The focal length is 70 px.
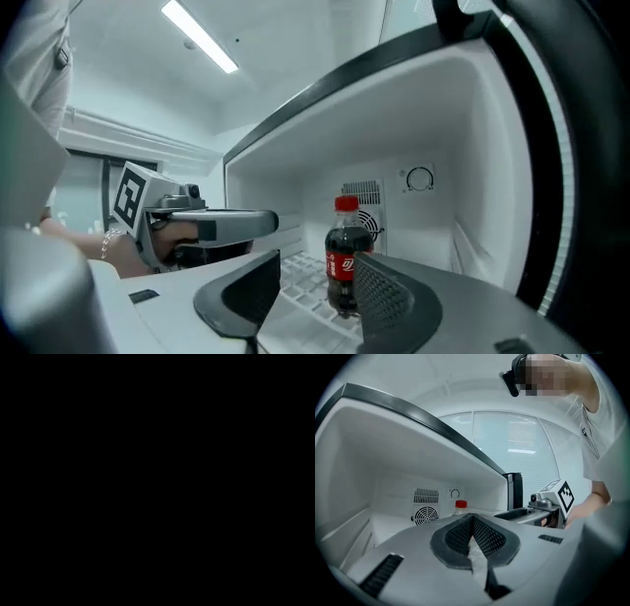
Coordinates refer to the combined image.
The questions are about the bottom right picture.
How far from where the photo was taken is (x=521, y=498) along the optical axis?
0.231 m

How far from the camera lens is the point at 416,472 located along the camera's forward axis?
17.3 cm

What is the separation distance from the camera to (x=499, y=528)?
0.212 ft

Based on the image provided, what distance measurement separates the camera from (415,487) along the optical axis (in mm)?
204

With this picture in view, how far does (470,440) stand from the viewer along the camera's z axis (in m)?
0.808

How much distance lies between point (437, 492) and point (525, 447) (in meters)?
0.960

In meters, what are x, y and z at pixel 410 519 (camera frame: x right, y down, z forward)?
(-0.197, 0.129, 0.177)

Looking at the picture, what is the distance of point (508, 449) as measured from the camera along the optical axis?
0.731 m

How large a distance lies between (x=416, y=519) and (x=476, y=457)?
0.263 meters

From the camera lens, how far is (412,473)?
0.186m

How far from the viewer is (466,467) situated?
139mm

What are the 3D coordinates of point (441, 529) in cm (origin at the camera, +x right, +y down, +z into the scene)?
(-3.1, 5.0, 6.3)

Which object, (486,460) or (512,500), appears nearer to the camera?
(486,460)

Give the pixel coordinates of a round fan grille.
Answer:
(425, 515)

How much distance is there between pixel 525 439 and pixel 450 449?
1.049 meters

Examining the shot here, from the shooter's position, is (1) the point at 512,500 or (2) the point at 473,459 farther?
(1) the point at 512,500

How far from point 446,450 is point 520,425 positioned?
1221 millimetres
